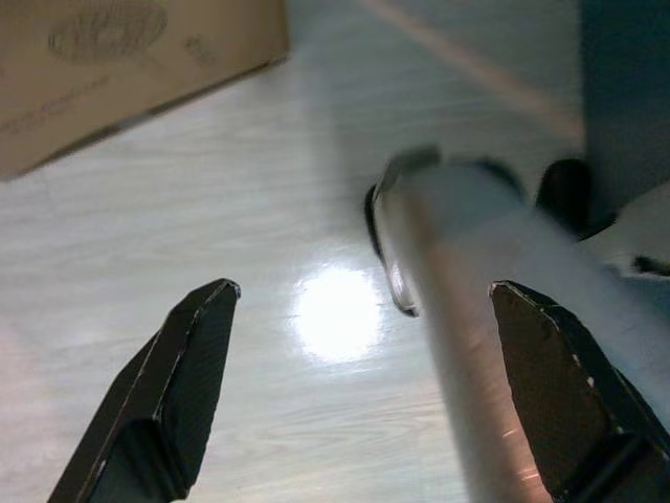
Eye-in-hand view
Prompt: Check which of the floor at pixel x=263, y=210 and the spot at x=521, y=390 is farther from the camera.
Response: The floor at pixel x=263, y=210.

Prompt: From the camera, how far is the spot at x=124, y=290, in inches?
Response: 24.3 inches.

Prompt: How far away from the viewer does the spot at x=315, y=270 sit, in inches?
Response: 24.6 inches.

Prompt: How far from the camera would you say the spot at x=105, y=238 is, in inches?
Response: 23.9 inches.

